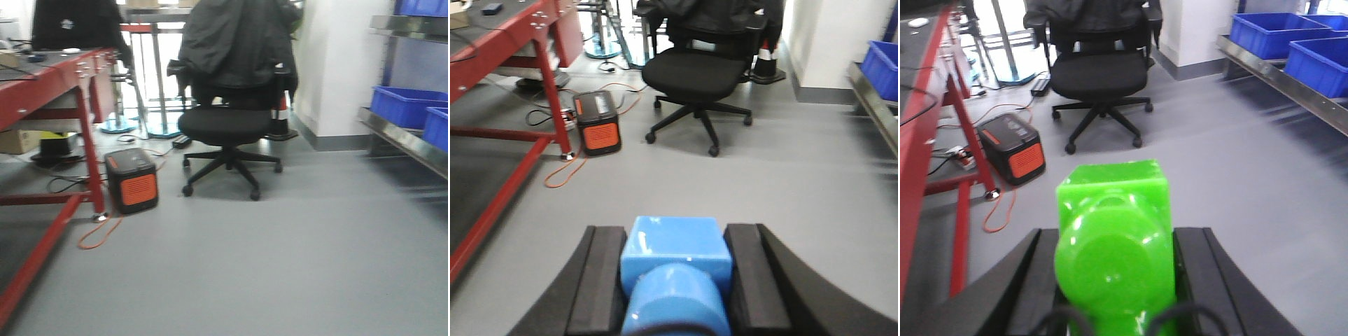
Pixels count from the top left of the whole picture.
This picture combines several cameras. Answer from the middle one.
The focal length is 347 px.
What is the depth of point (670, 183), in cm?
171.8
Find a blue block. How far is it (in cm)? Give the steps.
Pixel: (674, 269)
Opposite edges: (630, 299), (721, 299)
Size in the image = 721 - 630 = 91 px
Real size ≈ 2.3 cm
Distance from the camera = focal length * real size / size in the image = 347 * 2.3 / 91 = 8.8 cm
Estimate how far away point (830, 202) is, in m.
1.61
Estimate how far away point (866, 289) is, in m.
1.28
